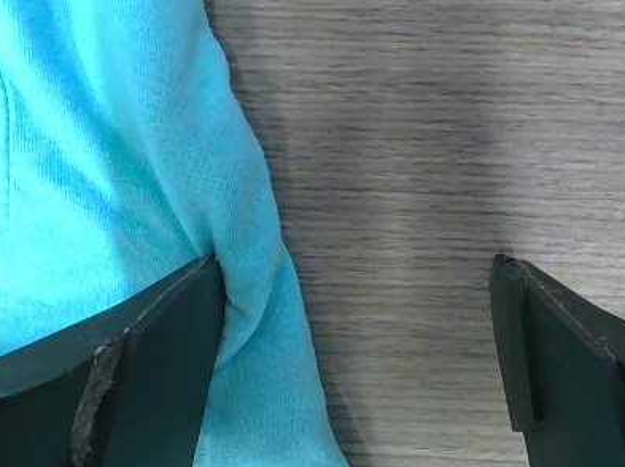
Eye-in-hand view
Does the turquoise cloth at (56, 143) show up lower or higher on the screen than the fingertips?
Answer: higher
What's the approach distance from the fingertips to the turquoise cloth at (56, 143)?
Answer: roughly 1.3 cm
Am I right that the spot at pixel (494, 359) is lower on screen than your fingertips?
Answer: yes
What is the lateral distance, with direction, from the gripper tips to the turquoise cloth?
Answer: 6.4 cm left
